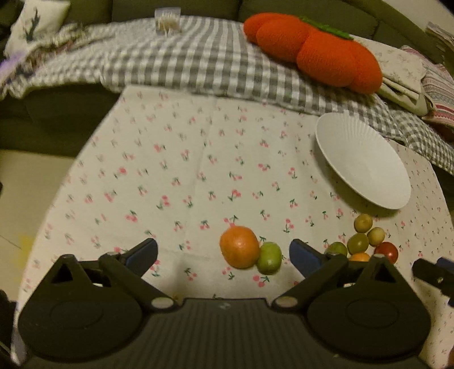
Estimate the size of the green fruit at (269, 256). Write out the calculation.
Actual span ~ 3.5 cm
Edge pixels: (266, 275), (273, 242)
Apparent span = sqrt((273 - 266)**2 + (275 - 242)**2) = 34 px
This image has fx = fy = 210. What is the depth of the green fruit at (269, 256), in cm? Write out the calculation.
Distance = focal length * actual span / apparent span = 210 * 3.5 / 34 = 21.6 cm
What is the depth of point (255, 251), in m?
0.196
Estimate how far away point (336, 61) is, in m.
0.310
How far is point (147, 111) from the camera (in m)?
0.337
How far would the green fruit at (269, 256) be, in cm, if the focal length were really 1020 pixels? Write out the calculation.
Distance = focal length * actual span / apparent span = 1020 * 3.5 / 34 = 105.0 cm
